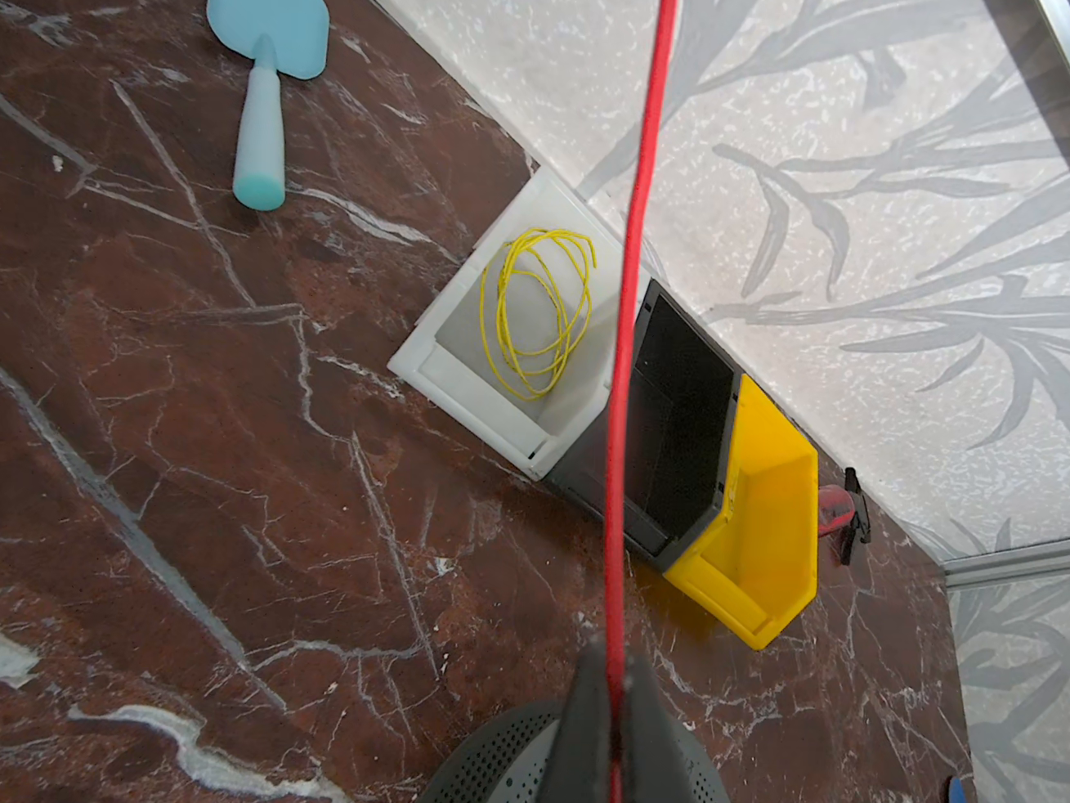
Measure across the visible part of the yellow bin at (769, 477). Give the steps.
Real span ≈ 18.6 cm
Opposite edges: (724, 622), (799, 433)
Apparent span = √((799 − 724)² + (622 − 433)²) = 203 px
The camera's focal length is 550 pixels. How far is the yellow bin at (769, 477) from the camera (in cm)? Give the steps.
Distance from the camera = focal length × real span ÷ apparent span = 550 × 18.6 ÷ 203 = 50.4 cm
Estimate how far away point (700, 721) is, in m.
0.425
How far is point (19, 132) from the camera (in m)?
0.275
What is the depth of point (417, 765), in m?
0.290
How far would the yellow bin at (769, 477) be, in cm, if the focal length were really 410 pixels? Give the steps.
Distance from the camera = focal length × real span ÷ apparent span = 410 × 18.6 ÷ 203 = 37.6 cm
